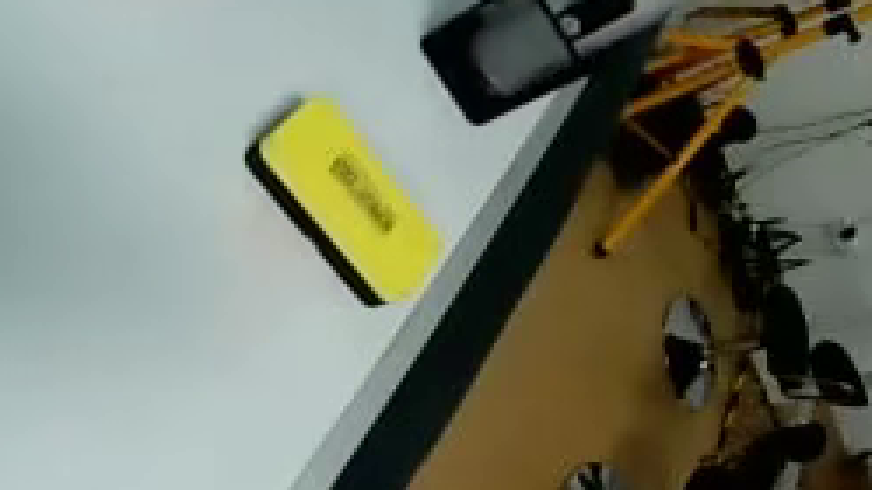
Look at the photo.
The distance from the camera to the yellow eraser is 361 mm.
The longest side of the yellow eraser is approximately 110 mm.
